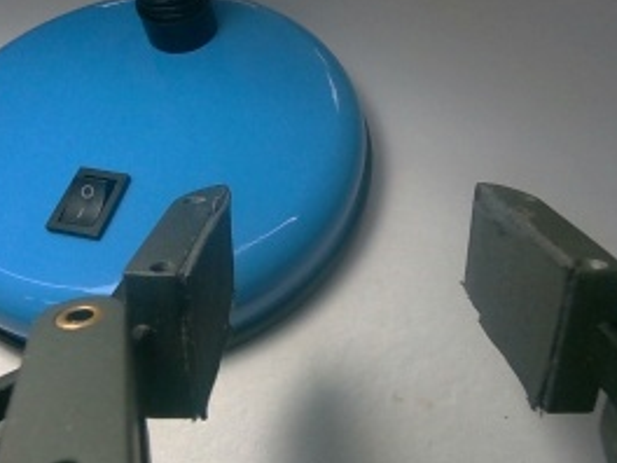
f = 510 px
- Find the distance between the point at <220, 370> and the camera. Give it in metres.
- roughly 0.136 metres
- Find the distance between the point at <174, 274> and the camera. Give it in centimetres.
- roughly 7.0 centimetres
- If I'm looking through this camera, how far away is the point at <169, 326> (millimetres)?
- roughly 71 millimetres
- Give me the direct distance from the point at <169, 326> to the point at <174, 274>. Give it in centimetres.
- roughly 0.8 centimetres
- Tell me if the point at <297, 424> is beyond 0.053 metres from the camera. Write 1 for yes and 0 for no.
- 1
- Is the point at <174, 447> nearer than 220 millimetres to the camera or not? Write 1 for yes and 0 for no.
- 1
